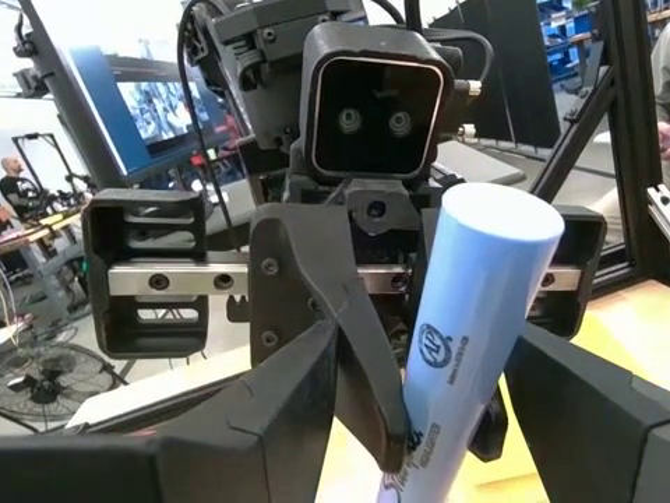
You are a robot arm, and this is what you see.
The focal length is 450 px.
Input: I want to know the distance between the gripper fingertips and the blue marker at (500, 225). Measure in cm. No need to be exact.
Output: 5 centimetres away.
